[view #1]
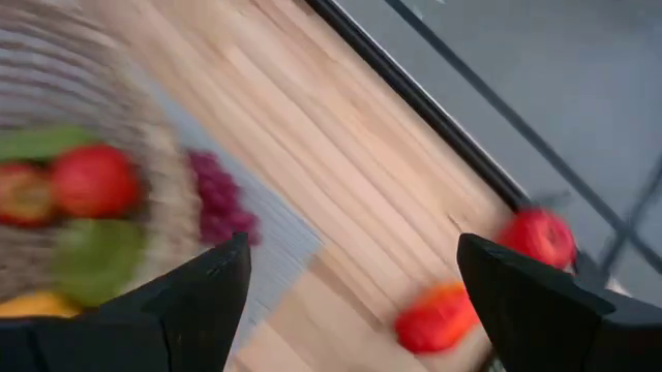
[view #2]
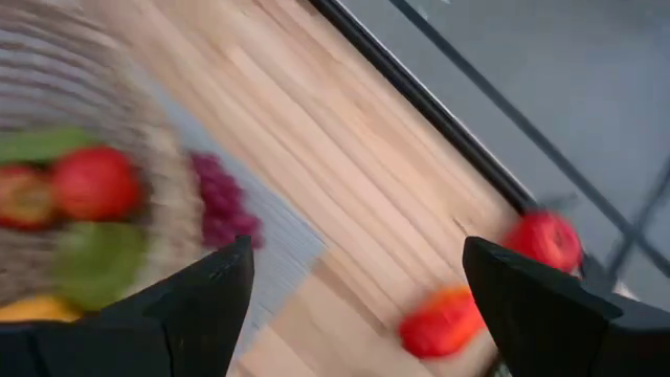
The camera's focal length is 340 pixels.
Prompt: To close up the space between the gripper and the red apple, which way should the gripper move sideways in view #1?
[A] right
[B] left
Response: [B] left

